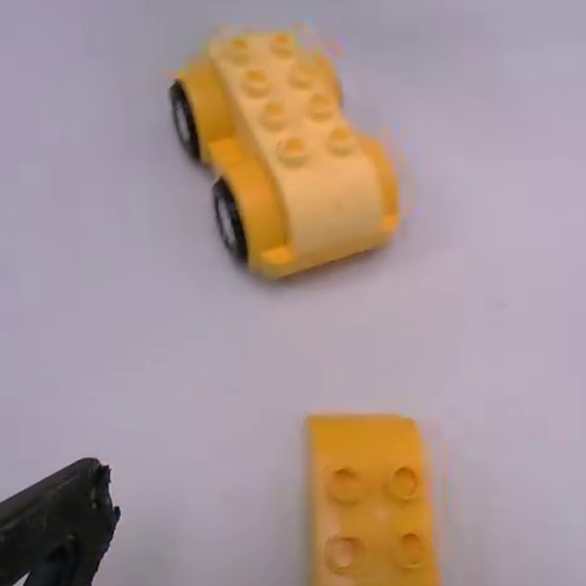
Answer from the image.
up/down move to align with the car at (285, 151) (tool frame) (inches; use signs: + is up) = 1.7
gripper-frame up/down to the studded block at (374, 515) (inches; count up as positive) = -1.4
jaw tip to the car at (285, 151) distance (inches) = 4.1
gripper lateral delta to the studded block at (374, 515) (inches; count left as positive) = -0.1
